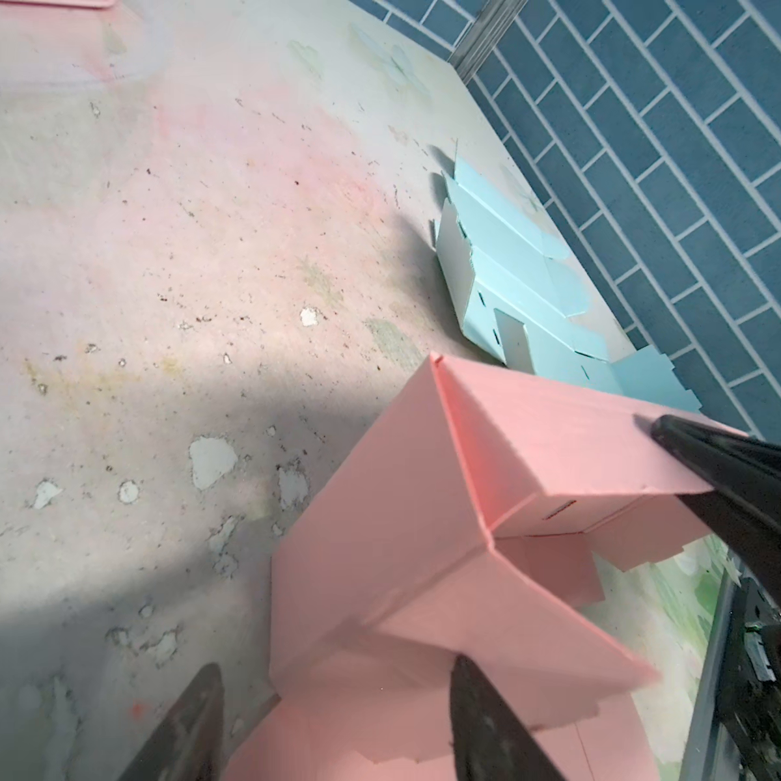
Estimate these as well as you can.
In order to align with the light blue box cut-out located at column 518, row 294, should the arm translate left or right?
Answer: right
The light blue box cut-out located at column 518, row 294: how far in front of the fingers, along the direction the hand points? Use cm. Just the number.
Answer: 36.3
